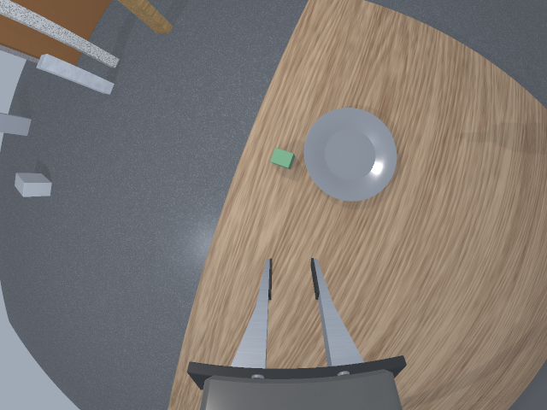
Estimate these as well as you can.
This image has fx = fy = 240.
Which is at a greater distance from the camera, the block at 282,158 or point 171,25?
Point 171,25, by depth.
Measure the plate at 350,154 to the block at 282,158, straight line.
They're about 11.6 cm apart.
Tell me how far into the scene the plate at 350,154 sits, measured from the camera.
That's 38.0 cm.
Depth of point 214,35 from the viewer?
It's 114.8 cm away.
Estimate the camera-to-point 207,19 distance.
115.1 cm.
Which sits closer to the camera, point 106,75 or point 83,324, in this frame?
It looks like point 106,75 is nearer.
